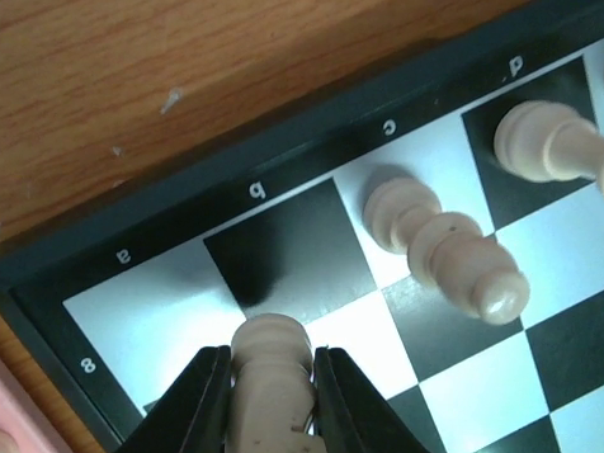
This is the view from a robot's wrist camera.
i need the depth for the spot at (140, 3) approximately 10.2 centimeters
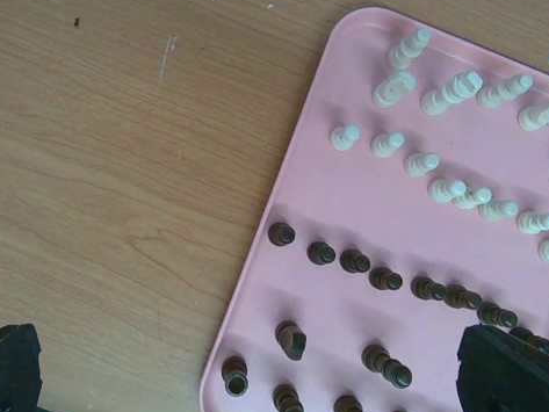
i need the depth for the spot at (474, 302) approximately 29.8 centimeters
